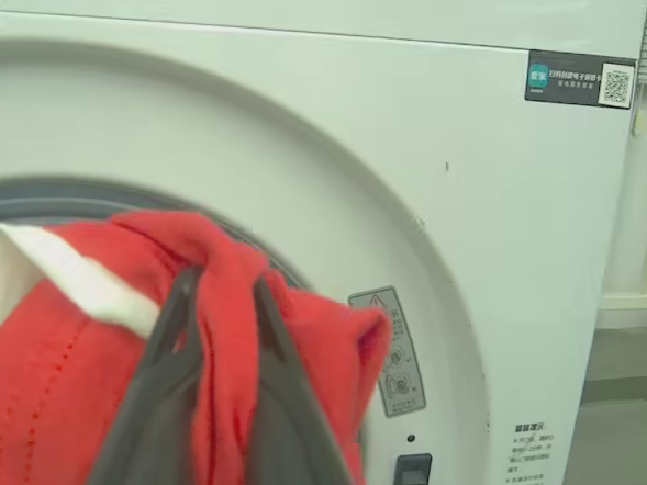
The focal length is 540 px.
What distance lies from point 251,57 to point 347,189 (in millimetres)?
83

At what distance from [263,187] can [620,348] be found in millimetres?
1673

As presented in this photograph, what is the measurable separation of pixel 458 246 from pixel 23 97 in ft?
0.739

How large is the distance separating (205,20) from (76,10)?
55 mm

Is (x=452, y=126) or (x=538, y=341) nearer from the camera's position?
(x=452, y=126)

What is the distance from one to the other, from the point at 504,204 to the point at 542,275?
4.9 cm

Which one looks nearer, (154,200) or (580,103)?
(154,200)

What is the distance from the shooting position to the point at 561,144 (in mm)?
304

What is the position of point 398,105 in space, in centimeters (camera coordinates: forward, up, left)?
(26.7, 6.5, -3.5)

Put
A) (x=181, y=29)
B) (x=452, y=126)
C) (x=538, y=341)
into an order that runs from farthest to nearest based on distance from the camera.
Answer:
(x=538, y=341)
(x=452, y=126)
(x=181, y=29)

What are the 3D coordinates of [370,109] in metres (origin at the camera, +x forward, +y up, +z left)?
(0.263, 0.063, -0.022)

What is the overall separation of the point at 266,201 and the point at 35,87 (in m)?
0.121

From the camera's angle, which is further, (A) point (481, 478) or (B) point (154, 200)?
(A) point (481, 478)

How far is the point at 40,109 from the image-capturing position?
0.220m

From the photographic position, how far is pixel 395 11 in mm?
258

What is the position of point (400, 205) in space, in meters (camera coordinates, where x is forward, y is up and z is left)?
(0.281, 0.018, -0.038)

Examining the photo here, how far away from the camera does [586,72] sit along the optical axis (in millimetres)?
300

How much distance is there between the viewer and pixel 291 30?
0.796ft

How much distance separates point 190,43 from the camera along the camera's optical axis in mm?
227

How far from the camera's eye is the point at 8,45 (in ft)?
0.668

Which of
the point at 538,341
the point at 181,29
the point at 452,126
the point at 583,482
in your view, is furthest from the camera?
the point at 583,482

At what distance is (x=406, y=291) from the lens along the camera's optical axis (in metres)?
0.310

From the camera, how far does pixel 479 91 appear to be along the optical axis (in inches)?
11.08
